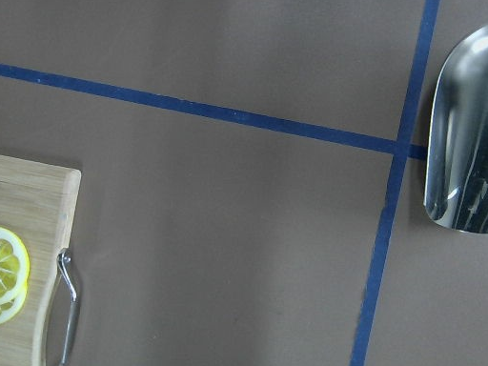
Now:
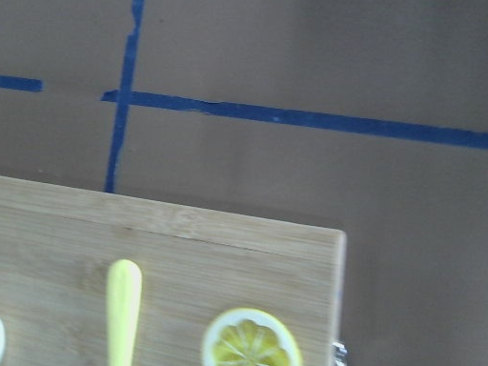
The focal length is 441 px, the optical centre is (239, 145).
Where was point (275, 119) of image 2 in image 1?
[39, 80]
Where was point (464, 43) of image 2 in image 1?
[177, 33]
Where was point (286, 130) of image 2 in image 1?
[45, 89]
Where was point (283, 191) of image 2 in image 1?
[39, 138]
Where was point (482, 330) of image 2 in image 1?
[170, 245]
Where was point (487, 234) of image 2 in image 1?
[180, 176]
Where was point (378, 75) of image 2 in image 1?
[116, 52]
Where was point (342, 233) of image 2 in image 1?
[74, 170]
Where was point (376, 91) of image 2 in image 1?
[113, 64]
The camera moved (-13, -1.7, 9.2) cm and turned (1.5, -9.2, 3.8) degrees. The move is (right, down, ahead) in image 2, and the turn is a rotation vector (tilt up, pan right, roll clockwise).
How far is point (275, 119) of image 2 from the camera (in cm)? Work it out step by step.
In image 1: (39, 80)
Lens distortion: small
With the camera's turn undone = (39, 80) rotated by (-1.5, 9.2, -3.8) degrees = (116, 105)
Parallax in x = 116 - 275 = -159 px
Pixels from centre = 116 - 239 = -123 px
Depth = (focal length × move right - pixels from centre × move ahead) / parallax = (441 × (-13) - (-123) × 9.2) / (-159) = (-5733 - (-1131.6)) / (-159) = -4601.4 / (-159) = 28.9 cm
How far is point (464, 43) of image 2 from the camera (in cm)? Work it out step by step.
In image 1: (177, 33)
Lens distortion: small
With the camera's turn undone = (177, 33) rotated by (-1.5, 9.2, -3.8) degrees = (242, 48)
Parallax in x = 242 - 464 = -222 px
Pixels from centre = 242 - 239 = 3 px
Depth = (focal length × move right - pixels from centre × move ahead) / parallax = (441 × (-13) - 3 × 9.2) / (-222) = (-5733 - 27.6) / (-222) = -5760.6 / (-222) = 25.9 cm
